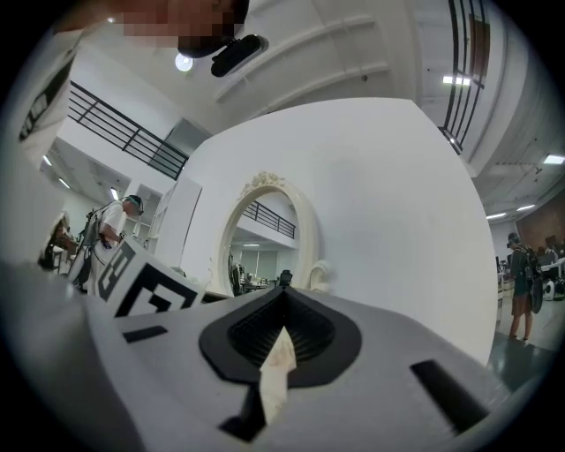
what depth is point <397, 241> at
32.3 cm

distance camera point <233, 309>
7.0 cm

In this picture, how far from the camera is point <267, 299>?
8.7 cm

